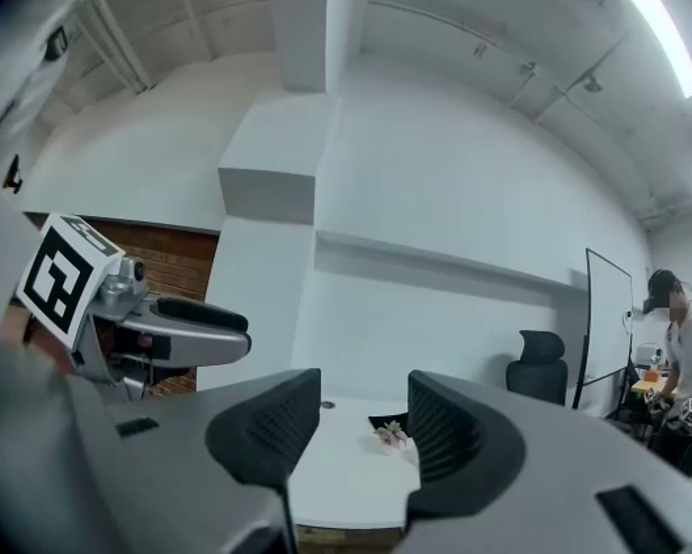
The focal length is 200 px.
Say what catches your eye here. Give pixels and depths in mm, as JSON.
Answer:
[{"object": "fan", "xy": [392, 435], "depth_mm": 463}]

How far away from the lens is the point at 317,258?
0.975m

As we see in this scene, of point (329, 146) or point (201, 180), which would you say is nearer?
point (329, 146)

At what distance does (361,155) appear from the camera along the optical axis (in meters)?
0.893

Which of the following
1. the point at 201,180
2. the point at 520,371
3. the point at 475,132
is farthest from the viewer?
the point at 475,132

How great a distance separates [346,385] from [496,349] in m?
0.874

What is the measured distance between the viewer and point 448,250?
2.732 ft

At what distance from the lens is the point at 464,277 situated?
3.214 feet

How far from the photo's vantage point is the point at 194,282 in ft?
3.098

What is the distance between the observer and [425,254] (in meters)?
0.898

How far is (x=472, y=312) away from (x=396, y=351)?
0.484m

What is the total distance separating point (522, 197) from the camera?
2.978 feet

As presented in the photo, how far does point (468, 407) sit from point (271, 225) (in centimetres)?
86.2

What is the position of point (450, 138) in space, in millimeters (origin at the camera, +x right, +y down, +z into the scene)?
(609, -846, 945)

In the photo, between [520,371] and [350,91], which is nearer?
[520,371]

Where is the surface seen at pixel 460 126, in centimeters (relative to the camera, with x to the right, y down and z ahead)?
(72.2, -99.2, 96.9)

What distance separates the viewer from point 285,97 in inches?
28.98

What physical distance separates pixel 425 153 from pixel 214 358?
1.189 meters
